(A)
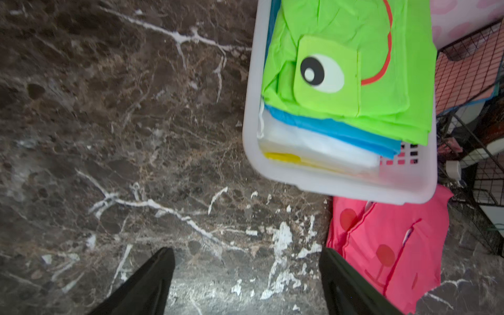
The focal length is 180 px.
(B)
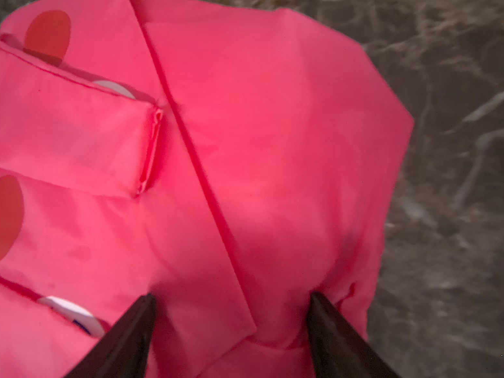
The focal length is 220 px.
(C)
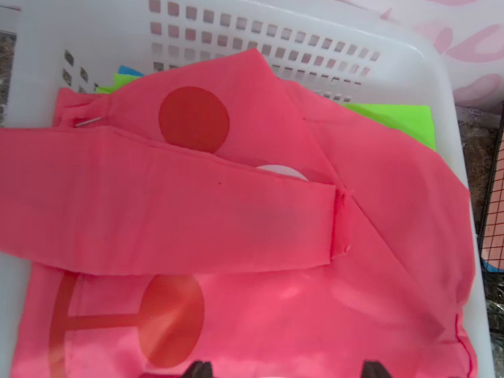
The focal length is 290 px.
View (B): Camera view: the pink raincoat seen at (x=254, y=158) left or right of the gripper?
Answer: right
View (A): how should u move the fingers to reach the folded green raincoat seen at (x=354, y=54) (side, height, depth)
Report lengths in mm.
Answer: right by 117; up by 94; forward by 156
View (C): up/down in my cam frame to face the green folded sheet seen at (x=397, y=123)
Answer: up
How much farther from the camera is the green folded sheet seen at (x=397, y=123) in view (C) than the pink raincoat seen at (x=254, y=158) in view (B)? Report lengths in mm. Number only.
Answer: 111
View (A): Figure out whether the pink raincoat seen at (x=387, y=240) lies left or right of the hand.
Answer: right
